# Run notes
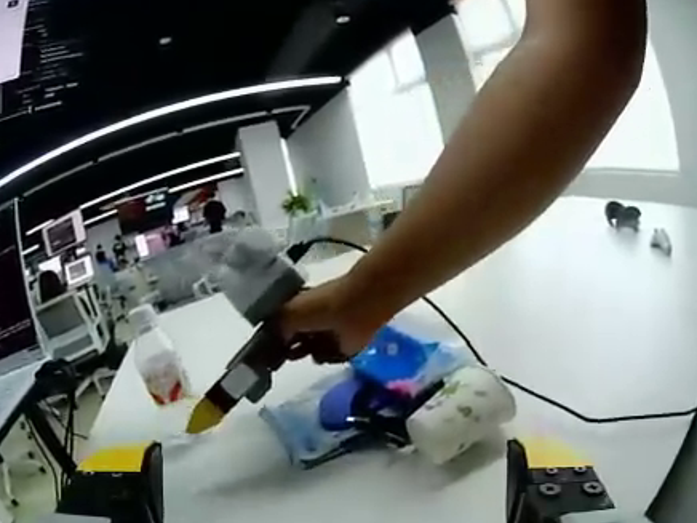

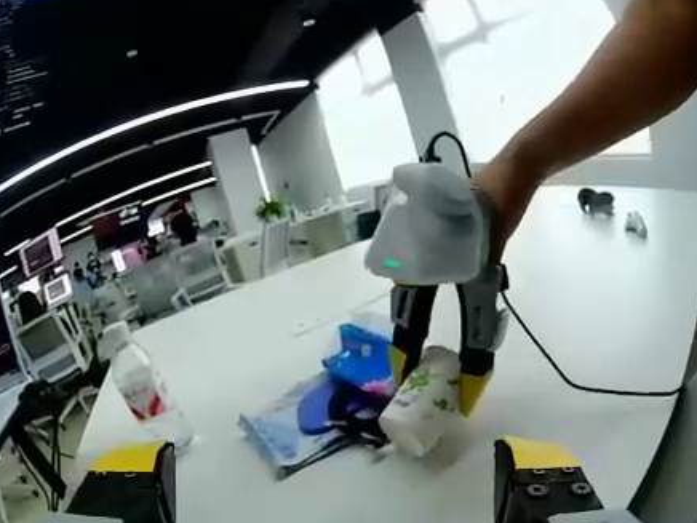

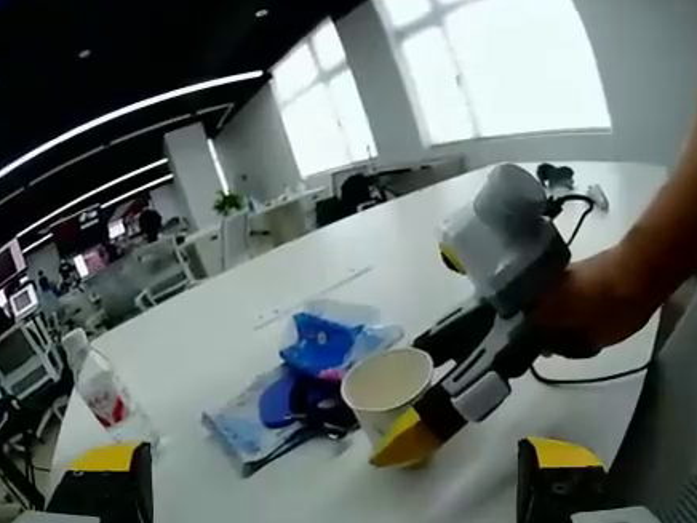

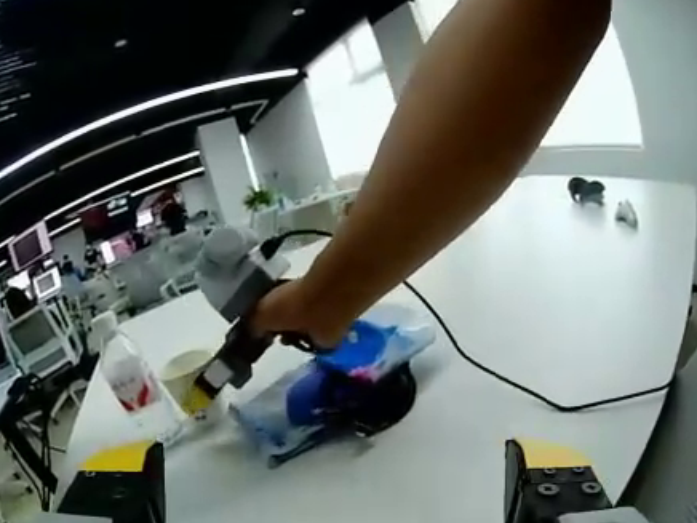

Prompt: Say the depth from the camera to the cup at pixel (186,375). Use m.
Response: 0.33 meters

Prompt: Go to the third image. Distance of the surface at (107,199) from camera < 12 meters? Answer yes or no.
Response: yes

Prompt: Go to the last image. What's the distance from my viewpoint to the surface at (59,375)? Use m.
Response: 1.81 meters

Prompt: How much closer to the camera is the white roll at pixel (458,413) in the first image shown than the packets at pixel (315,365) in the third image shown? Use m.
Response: 0.12 meters

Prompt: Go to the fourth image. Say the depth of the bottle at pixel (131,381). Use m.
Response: 0.30 meters

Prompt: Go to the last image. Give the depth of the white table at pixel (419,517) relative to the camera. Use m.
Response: 0.19 meters

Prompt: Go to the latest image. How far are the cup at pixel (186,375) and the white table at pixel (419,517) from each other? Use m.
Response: 0.28 meters

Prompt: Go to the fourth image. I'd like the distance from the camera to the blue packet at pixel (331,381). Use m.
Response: 0.37 meters

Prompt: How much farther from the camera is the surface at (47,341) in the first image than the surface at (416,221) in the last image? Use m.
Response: 1.53 meters

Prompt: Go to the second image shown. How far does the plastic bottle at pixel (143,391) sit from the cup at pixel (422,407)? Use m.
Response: 0.30 meters

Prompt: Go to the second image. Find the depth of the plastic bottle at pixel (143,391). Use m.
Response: 0.31 meters

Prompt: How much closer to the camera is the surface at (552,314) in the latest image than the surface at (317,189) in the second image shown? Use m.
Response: 5.13 meters

